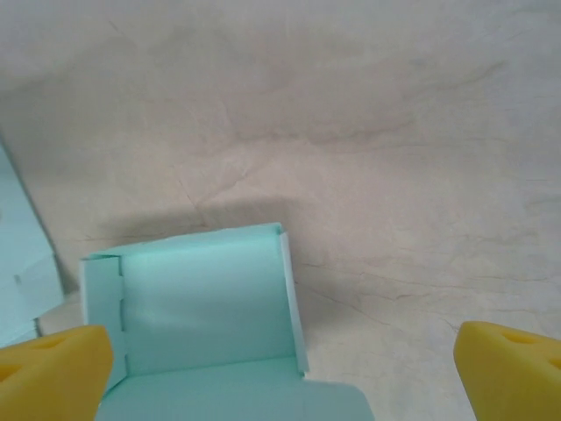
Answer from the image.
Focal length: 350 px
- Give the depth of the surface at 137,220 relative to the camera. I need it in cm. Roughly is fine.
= 29
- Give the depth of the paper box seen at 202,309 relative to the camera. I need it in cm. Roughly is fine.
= 28
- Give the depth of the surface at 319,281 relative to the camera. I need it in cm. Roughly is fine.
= 28
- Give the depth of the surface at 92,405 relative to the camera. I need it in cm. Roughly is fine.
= 9
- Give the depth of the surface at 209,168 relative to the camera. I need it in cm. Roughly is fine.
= 30
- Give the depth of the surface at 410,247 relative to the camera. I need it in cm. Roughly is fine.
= 29
